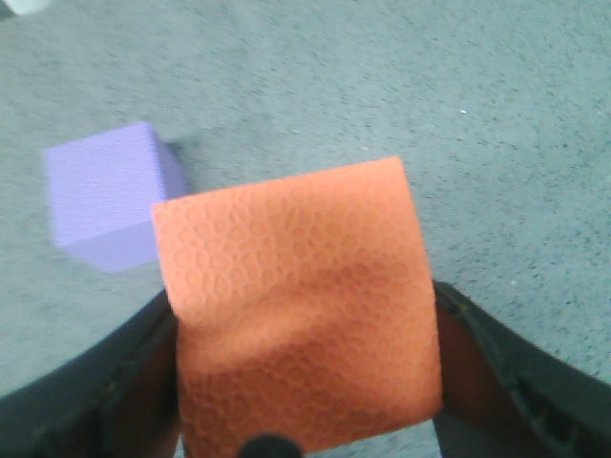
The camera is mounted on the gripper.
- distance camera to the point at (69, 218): 24.8 cm
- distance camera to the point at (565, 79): 31.9 cm
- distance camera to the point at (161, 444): 8.8 cm
